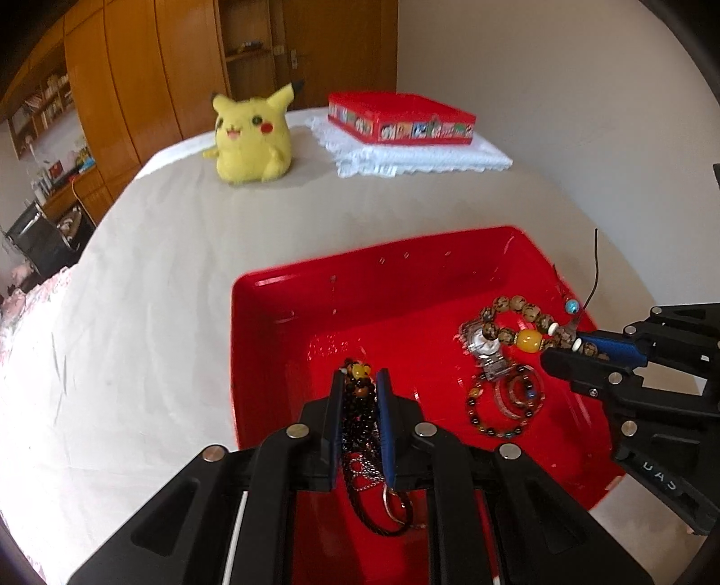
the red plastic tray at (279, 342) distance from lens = 8.7 inches
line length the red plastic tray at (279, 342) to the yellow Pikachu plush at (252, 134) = 11.4 inches
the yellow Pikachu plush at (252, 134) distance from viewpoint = 11.9 inches
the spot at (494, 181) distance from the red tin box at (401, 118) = 7.5 inches
